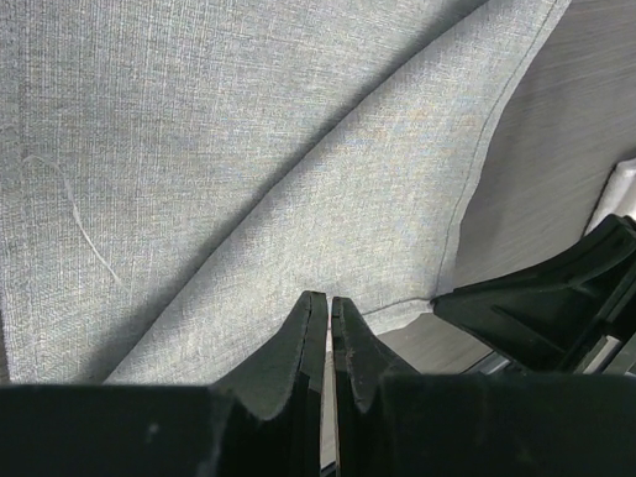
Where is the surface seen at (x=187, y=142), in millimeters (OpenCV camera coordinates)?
(-49, -36, 183)

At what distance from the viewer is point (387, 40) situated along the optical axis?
0.216 metres

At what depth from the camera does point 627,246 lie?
0.814 feet

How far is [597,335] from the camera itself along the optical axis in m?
0.261

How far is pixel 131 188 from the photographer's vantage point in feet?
0.588

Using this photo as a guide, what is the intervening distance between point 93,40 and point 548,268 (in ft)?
0.850

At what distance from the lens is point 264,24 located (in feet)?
0.584

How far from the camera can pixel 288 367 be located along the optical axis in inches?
3.32

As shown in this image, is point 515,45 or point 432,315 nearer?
point 515,45

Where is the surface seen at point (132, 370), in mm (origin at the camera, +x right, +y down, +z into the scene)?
(-78, 55, 206)

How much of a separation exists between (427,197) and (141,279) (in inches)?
6.37

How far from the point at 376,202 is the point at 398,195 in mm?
16

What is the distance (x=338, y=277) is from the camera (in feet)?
0.885

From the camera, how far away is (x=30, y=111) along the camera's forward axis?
148 mm

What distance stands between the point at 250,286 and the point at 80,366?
0.077 m

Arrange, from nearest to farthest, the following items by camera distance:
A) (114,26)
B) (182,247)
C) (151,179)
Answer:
1. (114,26)
2. (151,179)
3. (182,247)

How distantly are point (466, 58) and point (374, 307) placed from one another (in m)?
0.153

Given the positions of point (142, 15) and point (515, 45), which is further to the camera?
point (515, 45)

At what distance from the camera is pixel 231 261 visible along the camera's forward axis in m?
0.213

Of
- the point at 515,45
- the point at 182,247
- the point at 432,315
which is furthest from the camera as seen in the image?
the point at 432,315

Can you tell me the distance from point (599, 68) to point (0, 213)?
1.257 feet

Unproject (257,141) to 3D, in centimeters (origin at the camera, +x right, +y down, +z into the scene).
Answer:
(-2.5, -4.0, 20.2)

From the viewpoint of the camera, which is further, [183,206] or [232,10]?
[183,206]
